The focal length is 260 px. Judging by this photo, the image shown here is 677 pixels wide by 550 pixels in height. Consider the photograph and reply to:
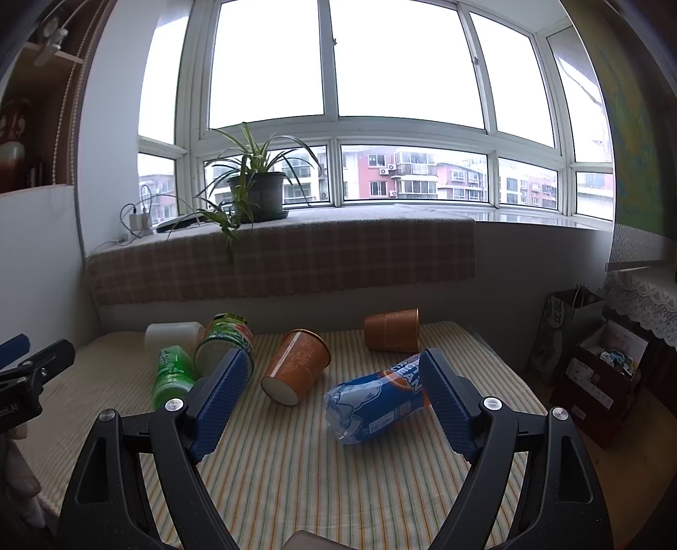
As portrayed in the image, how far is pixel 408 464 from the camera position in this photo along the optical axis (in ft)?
0.660

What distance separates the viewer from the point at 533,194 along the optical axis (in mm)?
1237

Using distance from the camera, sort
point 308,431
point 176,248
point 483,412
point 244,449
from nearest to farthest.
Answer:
point 483,412, point 244,449, point 308,431, point 176,248

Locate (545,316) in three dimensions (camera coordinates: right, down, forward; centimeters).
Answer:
(59.5, 9.9, 55.1)

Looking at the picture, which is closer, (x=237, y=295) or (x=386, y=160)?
(x=237, y=295)

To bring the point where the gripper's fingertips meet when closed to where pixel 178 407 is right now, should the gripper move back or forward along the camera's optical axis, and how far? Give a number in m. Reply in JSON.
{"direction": "back", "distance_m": 0.061}

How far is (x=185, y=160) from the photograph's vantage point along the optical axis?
1019 millimetres

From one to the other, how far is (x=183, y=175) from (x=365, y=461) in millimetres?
1314

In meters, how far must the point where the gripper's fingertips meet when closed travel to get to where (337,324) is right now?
0.395

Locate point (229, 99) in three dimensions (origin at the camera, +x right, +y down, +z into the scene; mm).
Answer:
(-519, -902, 984)

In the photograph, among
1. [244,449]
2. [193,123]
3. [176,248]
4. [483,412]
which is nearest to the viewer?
[483,412]

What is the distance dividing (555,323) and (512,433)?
71.1 cm

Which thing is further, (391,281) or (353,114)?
(353,114)

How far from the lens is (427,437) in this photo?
0.759ft

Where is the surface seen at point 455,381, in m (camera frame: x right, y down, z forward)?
(0.045, 0.037, 0.084)

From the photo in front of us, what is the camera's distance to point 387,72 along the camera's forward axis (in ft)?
3.308

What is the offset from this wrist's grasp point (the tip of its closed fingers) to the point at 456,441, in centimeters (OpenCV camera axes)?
(4.0, 1.7, -6.1)

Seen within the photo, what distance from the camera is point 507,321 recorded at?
55.6cm

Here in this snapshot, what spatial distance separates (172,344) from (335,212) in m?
0.452

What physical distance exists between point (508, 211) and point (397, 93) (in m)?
0.889

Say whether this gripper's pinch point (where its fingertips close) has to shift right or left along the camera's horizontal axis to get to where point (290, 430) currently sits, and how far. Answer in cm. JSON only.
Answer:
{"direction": "left", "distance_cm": 4.9}

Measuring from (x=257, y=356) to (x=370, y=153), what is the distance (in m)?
1.101

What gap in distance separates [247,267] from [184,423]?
43.0 cm

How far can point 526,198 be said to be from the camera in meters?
1.243

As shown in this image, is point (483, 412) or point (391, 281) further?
point (391, 281)

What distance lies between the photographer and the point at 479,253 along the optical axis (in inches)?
19.44

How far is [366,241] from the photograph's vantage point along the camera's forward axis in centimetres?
47.4
